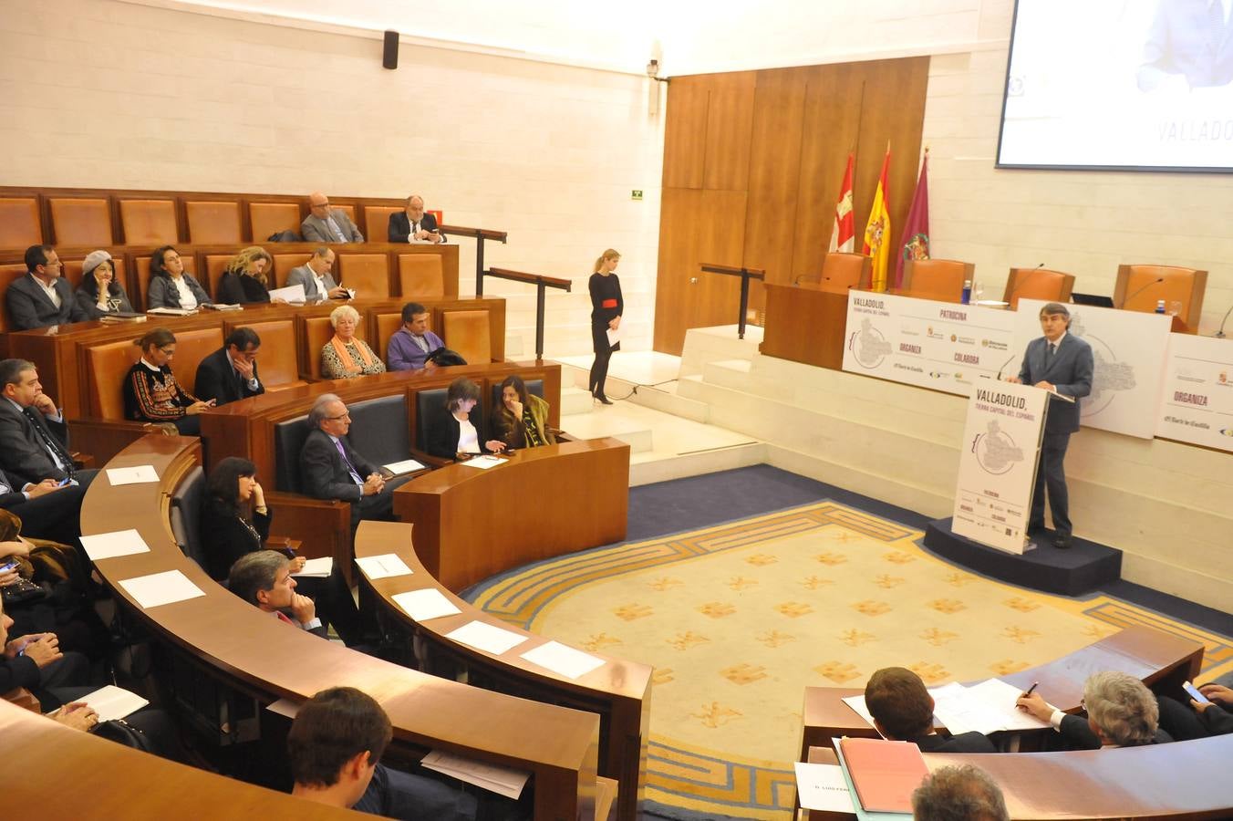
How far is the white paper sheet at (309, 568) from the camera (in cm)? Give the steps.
Opposite edges: (291, 568), (333, 567)
Actual size: about 15.5 cm
Apparent size = sqrt((333 - 291)^2 + (568 - 567)^2) = 42 px
Focal length: about 980 px
Depth = focal length * actual size / apparent size = 980 * 15.5 / 42 = 361.7 cm
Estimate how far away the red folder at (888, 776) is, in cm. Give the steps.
Opposite edges: (845, 771), (928, 771)
Actual size: about 18.5 cm
Apparent size = 928 - 845 = 83 px
Depth = focal length * actual size / apparent size = 980 * 18.5 / 83 = 218.4 cm
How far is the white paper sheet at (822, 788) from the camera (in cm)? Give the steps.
Opposite edges: (794, 763), (856, 812)
Actual size: about 17.8 cm
Apparent size = sqrt((856 - 794)^2 + (812 - 763)^2) = 79 px
Depth = focal length * actual size / apparent size = 980 * 17.8 / 79 = 220.8 cm
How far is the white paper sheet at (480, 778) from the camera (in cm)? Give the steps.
Opposite edges: (422, 758), (525, 787)
Actual size: about 21.8 cm
Apparent size = sqrt((525 - 422)^2 + (787 - 758)^2) = 107 px
Depth = focal length * actual size / apparent size = 980 * 21.8 / 107 = 199.7 cm
